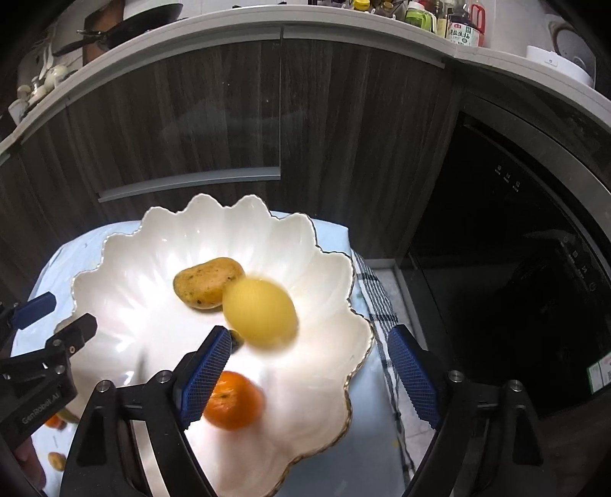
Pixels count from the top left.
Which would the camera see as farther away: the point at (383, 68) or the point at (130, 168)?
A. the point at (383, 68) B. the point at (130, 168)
B
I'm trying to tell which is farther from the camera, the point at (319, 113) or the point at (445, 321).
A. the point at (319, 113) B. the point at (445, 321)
B
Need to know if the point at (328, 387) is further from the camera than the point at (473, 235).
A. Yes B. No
B
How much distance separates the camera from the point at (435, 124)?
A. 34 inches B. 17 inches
B
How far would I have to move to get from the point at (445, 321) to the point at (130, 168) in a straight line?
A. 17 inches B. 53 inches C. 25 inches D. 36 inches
D
